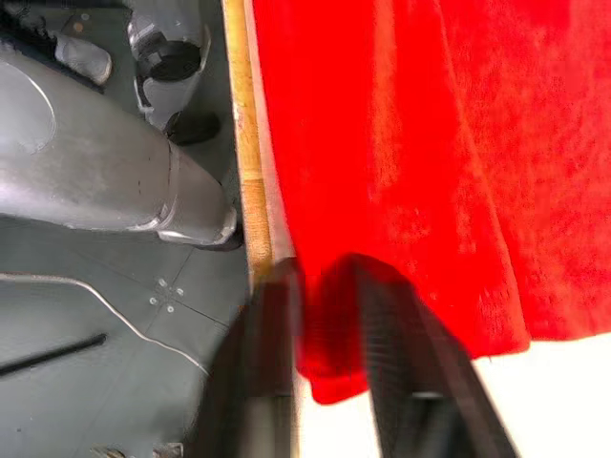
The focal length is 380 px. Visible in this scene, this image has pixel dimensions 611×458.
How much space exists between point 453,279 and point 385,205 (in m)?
0.028

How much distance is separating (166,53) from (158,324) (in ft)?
1.852

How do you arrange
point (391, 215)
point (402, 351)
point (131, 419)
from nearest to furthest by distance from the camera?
1. point (402, 351)
2. point (391, 215)
3. point (131, 419)

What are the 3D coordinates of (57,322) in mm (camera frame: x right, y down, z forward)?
(-550, 210, 822)

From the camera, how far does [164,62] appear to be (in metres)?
0.519

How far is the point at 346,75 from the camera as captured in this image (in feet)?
0.367

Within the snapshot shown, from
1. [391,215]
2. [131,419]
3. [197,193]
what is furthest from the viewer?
[131,419]

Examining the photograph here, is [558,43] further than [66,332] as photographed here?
No

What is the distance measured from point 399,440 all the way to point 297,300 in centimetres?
3.4

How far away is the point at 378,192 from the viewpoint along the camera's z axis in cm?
10.9

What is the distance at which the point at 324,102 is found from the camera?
10.9 cm

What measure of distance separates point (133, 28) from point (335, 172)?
1.655ft

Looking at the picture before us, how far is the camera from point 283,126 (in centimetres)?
10.6

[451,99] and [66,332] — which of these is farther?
[66,332]

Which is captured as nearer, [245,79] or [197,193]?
[245,79]

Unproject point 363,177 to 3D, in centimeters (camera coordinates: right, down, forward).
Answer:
(1.7, -1.4, 10.8)

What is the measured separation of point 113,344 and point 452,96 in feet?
2.943

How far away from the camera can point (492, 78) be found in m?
0.124

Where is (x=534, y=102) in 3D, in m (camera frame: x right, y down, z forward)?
(0.078, -0.043, 0.125)

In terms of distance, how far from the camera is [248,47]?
0.384ft

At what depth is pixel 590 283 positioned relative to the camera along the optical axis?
11.0cm

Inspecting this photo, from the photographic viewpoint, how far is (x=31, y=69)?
208 mm

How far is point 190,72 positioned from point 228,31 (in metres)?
0.496
